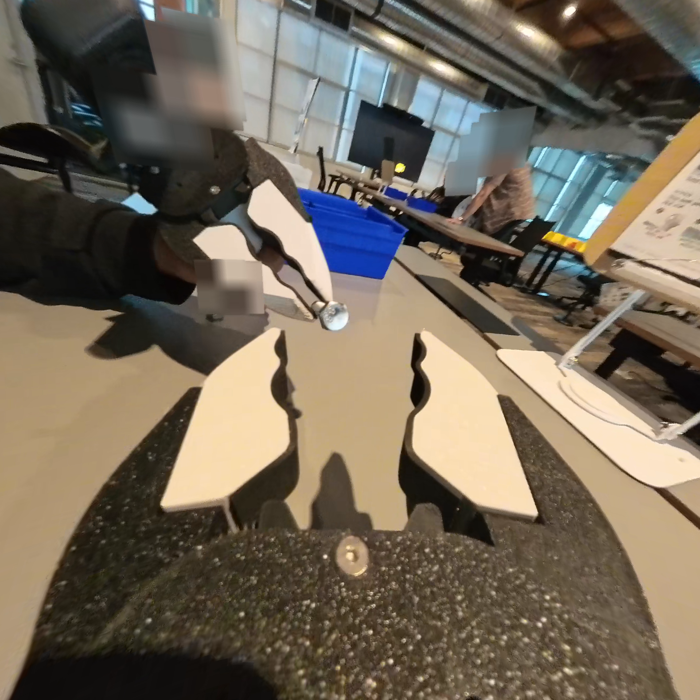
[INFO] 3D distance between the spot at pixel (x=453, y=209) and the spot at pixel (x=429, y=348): 4.28 m
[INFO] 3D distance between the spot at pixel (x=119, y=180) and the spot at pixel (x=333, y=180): 2.64 m
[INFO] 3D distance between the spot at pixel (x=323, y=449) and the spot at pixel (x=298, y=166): 2.02 m
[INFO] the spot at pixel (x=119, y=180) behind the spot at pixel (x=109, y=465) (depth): 3.23 m
